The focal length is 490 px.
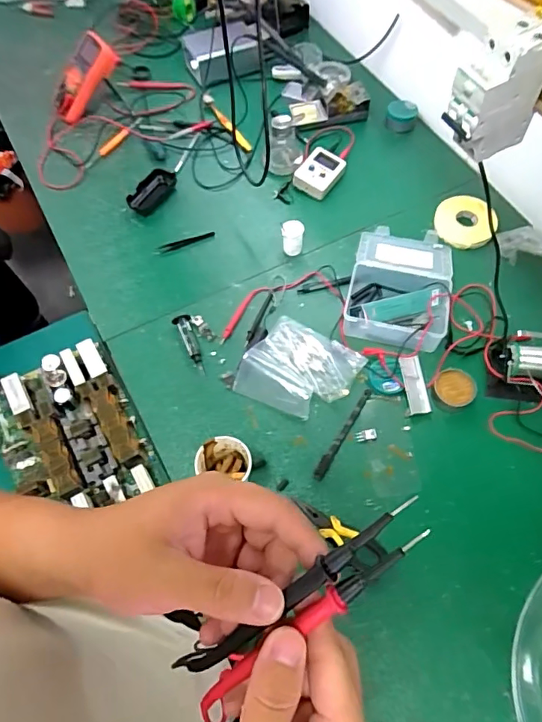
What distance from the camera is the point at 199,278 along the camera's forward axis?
910 mm

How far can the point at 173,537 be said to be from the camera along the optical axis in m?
0.244

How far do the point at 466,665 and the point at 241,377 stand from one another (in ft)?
1.671

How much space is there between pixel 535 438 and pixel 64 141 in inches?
42.56

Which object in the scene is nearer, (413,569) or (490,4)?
(490,4)

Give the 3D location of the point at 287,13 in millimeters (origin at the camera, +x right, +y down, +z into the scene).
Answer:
(46, -864, 1303)

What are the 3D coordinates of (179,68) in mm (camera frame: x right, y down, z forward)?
(-207, -667, 1201)

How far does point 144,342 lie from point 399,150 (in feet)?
2.282

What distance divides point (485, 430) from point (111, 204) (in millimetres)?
798

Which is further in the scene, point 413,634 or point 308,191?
point 308,191

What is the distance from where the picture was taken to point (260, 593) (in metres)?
0.228

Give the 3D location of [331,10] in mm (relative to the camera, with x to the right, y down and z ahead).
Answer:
(157, -869, 1294)

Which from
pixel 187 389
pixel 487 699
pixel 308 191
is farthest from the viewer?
pixel 308 191

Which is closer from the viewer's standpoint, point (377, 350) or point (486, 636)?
point (486, 636)

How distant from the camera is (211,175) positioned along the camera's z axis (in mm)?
1052

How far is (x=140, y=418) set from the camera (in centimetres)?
77.9

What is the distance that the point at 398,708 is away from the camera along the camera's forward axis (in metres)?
0.570

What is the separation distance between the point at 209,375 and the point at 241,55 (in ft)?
2.502

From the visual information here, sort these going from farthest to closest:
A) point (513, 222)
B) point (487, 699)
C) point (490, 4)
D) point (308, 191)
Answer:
1. point (308, 191)
2. point (513, 222)
3. point (487, 699)
4. point (490, 4)

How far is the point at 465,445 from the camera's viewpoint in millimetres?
741

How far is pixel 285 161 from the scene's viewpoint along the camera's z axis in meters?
1.032

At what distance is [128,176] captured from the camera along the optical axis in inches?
40.38

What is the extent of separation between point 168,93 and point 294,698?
119.2 centimetres
